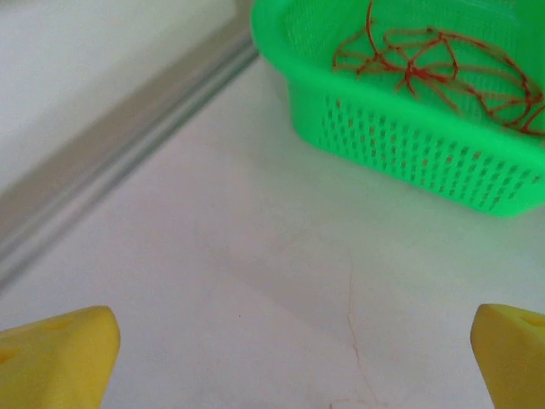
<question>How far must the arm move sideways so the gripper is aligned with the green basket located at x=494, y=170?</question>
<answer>11.3 cm right</answer>
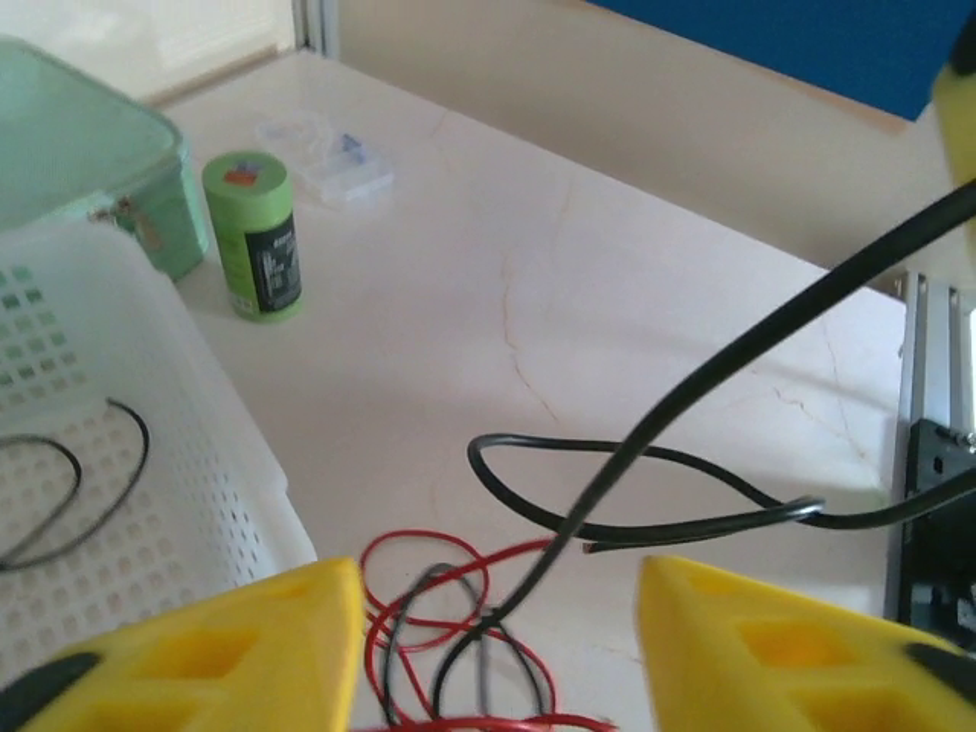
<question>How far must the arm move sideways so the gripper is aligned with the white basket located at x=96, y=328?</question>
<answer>22.0 cm left</answer>
